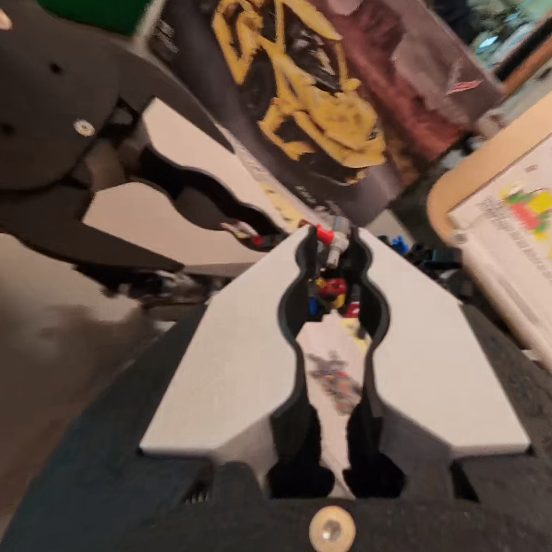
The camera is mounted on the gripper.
What distance separates the point at <188, 160> from the point at <413, 156> in inches?
Answer: Close to 12.4 in.
Tell me which of the point at <143, 379> and the point at <413, 156> is more distant from the lens.
Answer: Probably the point at <413, 156>.
Is the point at <273, 317> at a shallower depth than the point at <199, 264>?
Answer: yes
Camera-wise, the point at <531, 62> or the point at <188, 160>, which is closer?
Answer: Looks like the point at <188, 160>.
Work out how far the point at <422, 470> is from the camera's viewpoint. (in inches)
Answer: Maybe 2.2 in.
